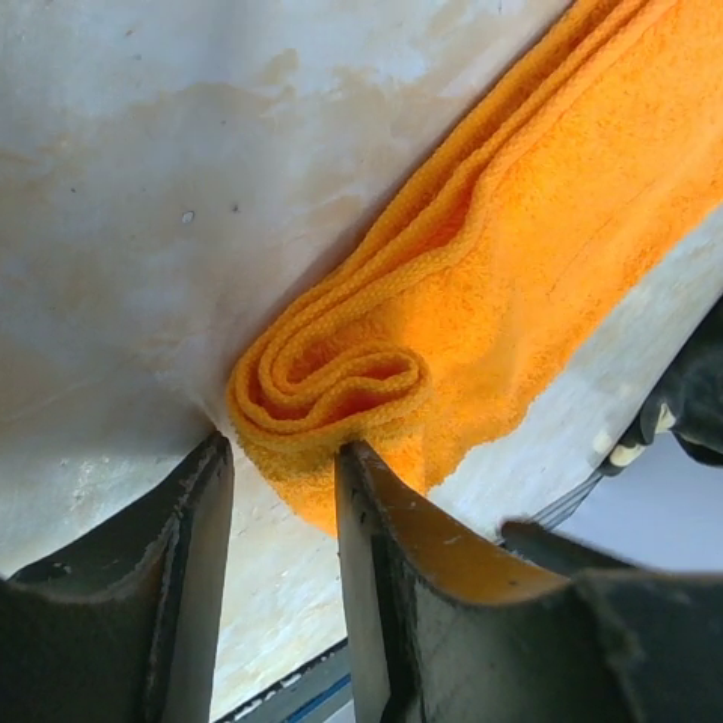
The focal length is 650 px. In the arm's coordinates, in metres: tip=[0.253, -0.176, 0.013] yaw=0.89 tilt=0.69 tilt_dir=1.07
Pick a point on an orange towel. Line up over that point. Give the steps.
Orange towel: at (660, 94)
Spot straight below the gripper: (278, 445)
Gap right in the picture ≈ 0.114 m
Gap up in the picture ≈ 0.056 m
Picture right, in the arm's axes = (cos(yaw), sin(yaw)) = (cos(0.89), sin(0.89)) = (0.629, 0.777)
Picture up, in the arm's axes = (-sin(yaw), cos(yaw)) = (-0.777, 0.629)
Move = gap right × picture right + gap up × picture up = 0.114 × (0.629, 0.777) + 0.056 × (-0.777, 0.629) = (0.028, 0.124) m
Target = tip + move = (0.253, -0.176) + (0.028, 0.124) = (0.281, -0.052) m
Distance to move = √(0.028² + 0.124²) = 0.127 m
Lined up already (within 0.02 m)? 0.127 ≥ 0.02, so no
